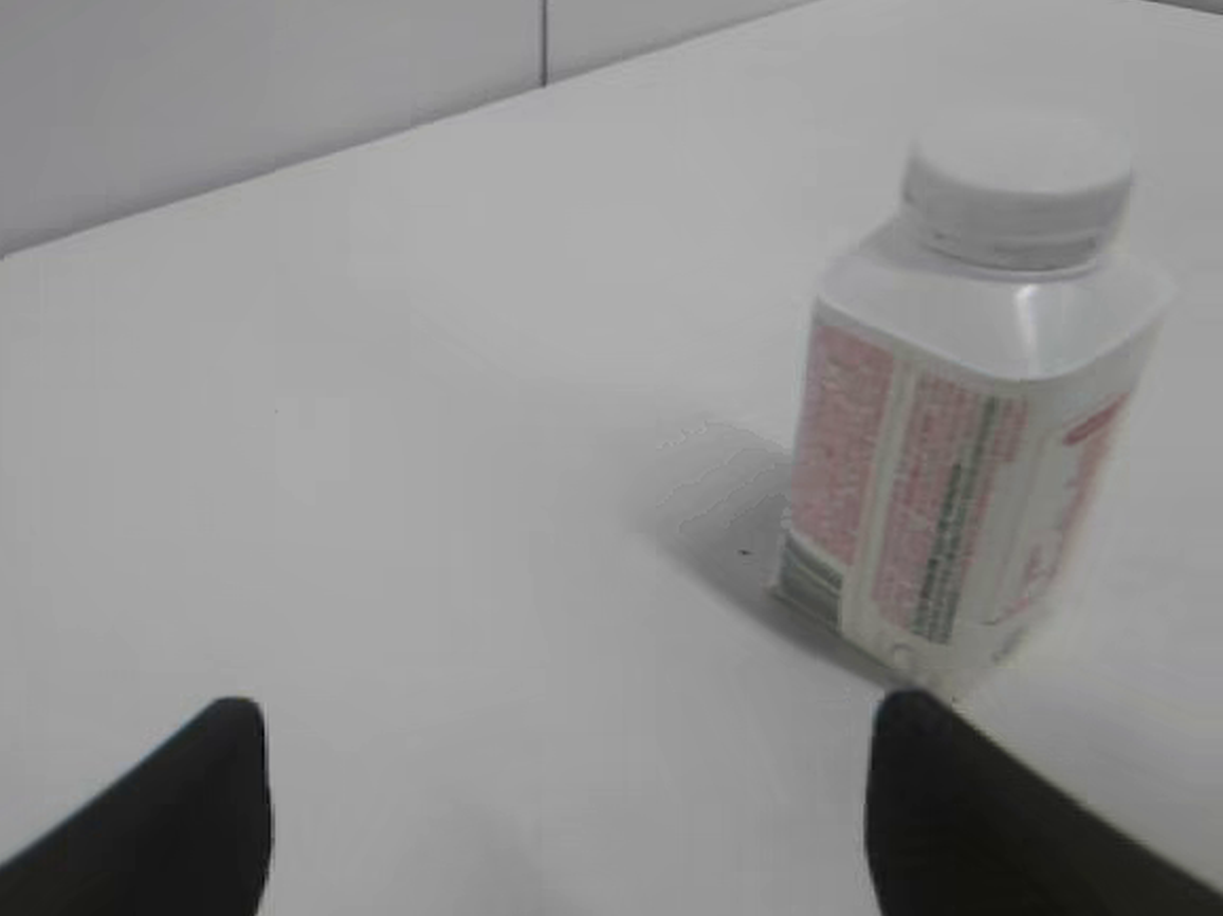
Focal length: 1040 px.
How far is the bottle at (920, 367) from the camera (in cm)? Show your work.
Physical size ~ 6.3 cm
Edges: (812, 323), (1110, 444)
Size in pixels = sqrt((1110 - 812)**2 + (444 - 323)**2) = 322 px
Distance = focal length * physical size / size in pixels = 1040 * 6.3 / 322 = 20.3 cm
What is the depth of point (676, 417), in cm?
32.7
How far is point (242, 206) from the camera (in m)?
0.429
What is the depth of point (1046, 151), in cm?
19.1
